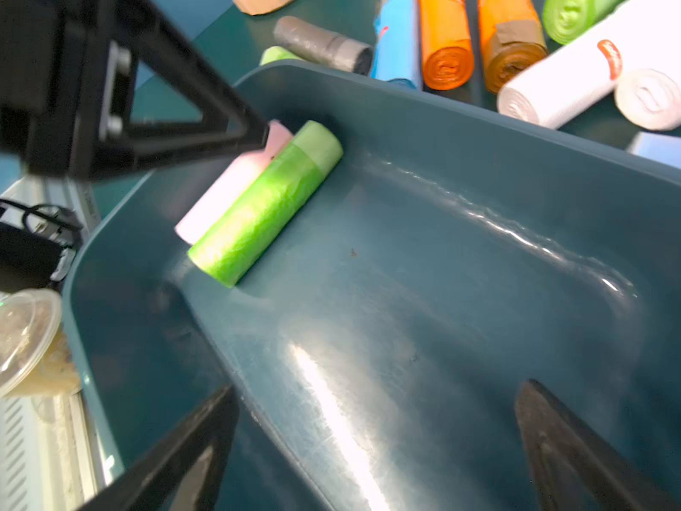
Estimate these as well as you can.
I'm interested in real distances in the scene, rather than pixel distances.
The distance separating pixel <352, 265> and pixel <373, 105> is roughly 112 mm.
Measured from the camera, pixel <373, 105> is 204 mm away.
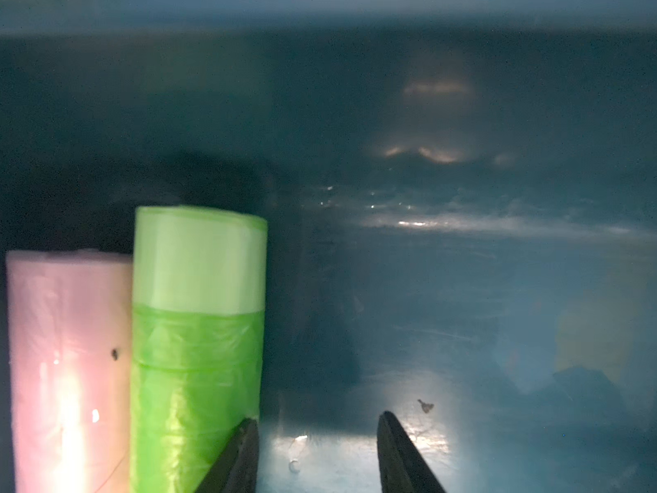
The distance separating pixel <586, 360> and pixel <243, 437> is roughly 135 mm.
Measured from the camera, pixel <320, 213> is 110 mm away.
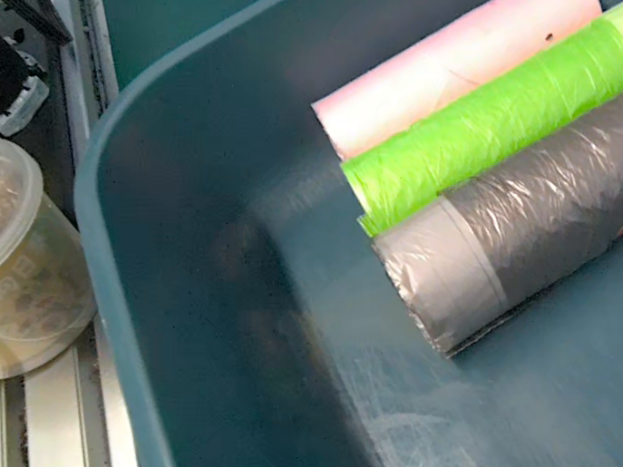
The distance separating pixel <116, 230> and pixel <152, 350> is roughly 46 mm.
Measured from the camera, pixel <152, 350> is 187 mm away.
